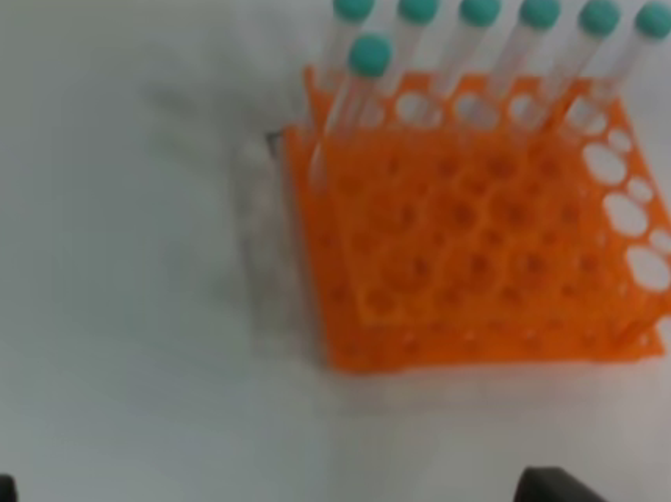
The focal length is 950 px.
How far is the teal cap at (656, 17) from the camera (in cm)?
52.5
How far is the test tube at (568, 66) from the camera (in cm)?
51.2
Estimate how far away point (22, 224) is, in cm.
50.7
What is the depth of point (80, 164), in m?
0.536
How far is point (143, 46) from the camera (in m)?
0.595
